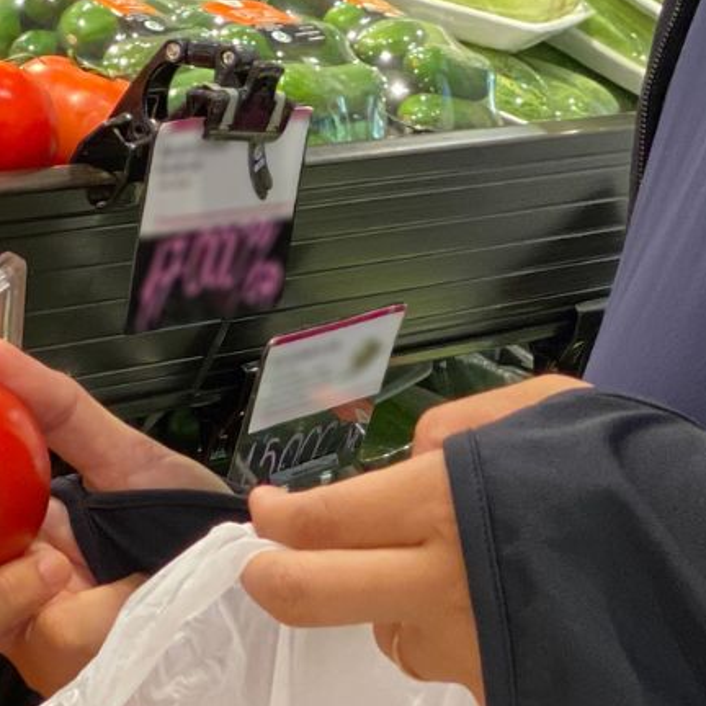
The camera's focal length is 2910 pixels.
- the black metal clip at x=211, y=102 span across: 80 millimetres.
